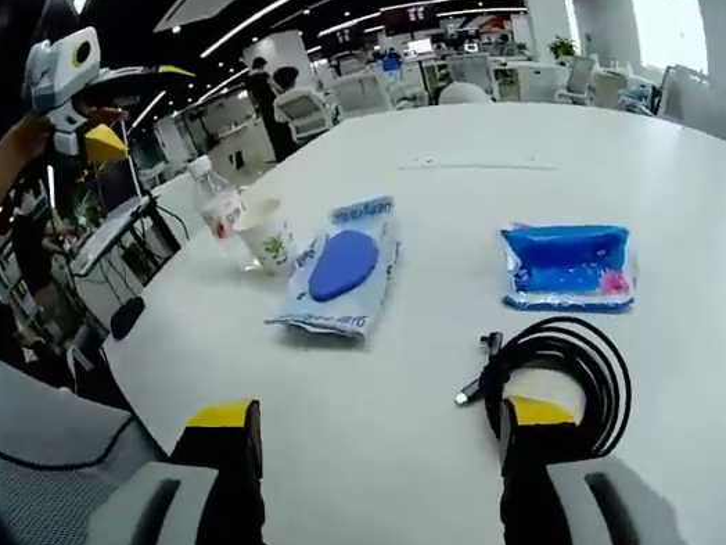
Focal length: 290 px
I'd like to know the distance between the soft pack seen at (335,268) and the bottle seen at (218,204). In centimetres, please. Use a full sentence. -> The soft pack seen at (335,268) and the bottle seen at (218,204) sit about 18.6 cm from each other.
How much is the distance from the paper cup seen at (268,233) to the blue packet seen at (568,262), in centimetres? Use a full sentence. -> Taking depth into account, the paper cup seen at (268,233) and the blue packet seen at (568,262) are 33.4 cm apart.
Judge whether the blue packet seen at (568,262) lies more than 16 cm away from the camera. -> yes
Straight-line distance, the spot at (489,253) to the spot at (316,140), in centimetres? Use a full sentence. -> In the real scene, the spot at (489,253) and the spot at (316,140) are separated by 87.5 cm, point to point.
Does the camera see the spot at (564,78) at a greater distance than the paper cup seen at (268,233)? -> yes
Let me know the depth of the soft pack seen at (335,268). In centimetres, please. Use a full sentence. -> The soft pack seen at (335,268) sits 33.4 cm from the camera.
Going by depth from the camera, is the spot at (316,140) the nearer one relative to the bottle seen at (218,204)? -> no
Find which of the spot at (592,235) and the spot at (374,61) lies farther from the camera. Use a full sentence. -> Depth comparison of the spot at (592,235) and the spot at (374,61): the farther is the spot at (374,61).
